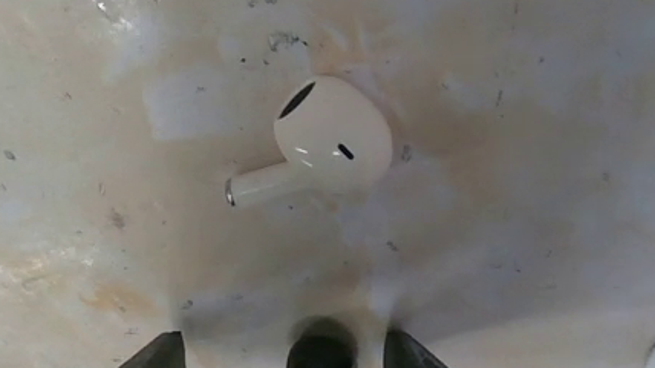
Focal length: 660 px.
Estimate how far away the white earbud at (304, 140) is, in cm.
10.0
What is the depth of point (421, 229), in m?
0.123
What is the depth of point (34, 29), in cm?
9.8
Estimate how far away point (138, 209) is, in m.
0.124
